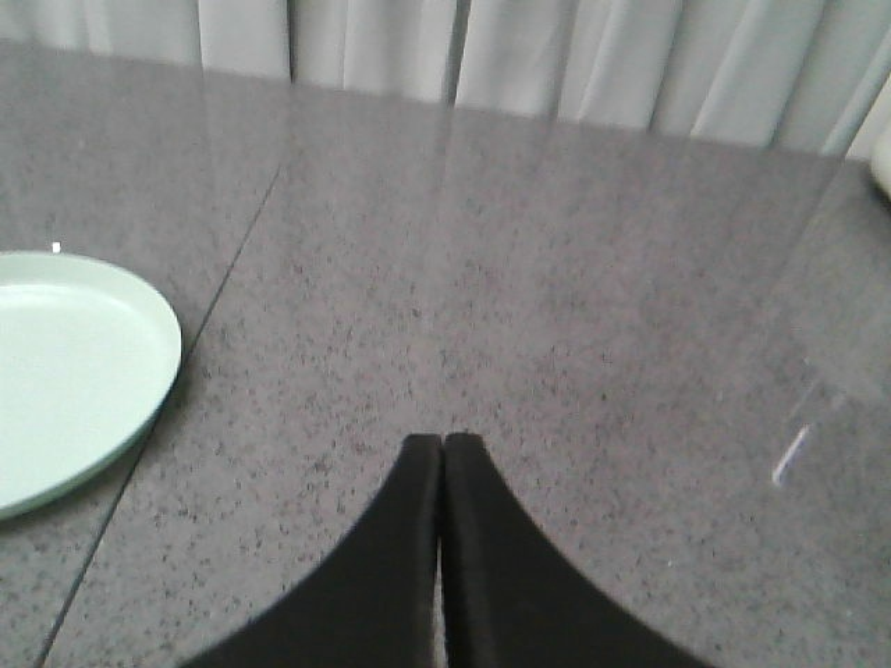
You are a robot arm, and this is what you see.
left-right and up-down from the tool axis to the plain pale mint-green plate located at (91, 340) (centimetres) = left 19.2 and down 8.2
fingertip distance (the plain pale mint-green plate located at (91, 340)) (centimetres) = 32.8
